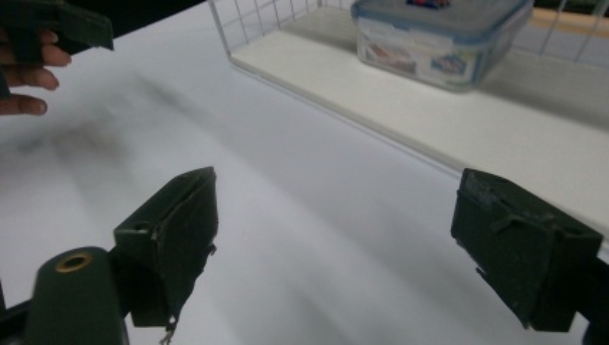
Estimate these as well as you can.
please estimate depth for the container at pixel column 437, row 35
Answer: 22.3 cm, roughly.
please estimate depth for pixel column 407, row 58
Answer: 25.8 cm, roughly.
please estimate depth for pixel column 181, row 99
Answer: 33.2 cm, roughly.
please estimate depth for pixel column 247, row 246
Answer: 19.7 cm, roughly.
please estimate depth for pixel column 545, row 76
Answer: 24.9 cm, roughly.
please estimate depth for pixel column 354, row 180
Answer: 22.3 cm, roughly.
